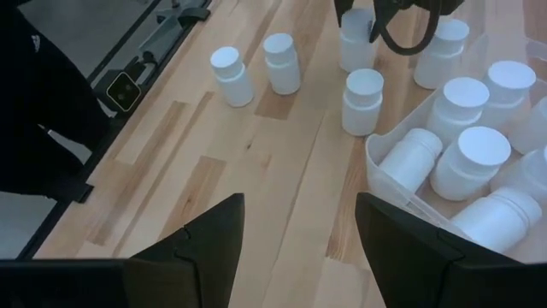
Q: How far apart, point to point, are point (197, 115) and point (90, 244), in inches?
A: 7.9 inches
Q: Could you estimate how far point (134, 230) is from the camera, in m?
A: 0.313 metres
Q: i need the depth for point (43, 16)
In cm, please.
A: 253.8 centimetres
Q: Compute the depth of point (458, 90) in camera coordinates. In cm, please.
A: 24.3 centimetres
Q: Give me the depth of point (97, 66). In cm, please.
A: 198.7 centimetres
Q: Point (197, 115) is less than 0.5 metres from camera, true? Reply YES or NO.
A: YES
